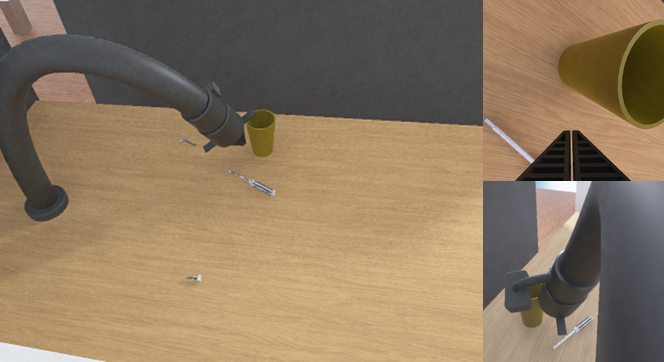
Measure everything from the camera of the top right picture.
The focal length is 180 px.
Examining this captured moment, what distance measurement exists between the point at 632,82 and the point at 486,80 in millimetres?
126

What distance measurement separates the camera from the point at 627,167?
0.266 meters

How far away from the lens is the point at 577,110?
0.199 metres

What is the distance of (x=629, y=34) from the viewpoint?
9.8 centimetres

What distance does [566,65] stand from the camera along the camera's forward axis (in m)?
0.157

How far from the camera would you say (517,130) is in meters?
0.167

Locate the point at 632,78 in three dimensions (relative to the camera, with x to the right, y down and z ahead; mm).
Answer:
(53, -11, 159)

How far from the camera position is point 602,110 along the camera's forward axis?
218 millimetres

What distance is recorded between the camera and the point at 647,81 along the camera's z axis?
14.8 centimetres

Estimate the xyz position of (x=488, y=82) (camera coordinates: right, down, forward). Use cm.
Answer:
(-7.2, -0.7, 14.6)

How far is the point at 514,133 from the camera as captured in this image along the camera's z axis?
16.6cm

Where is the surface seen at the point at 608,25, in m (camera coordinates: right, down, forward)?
(0.039, -0.074, 0.199)

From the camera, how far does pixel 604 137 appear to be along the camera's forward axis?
0.229m
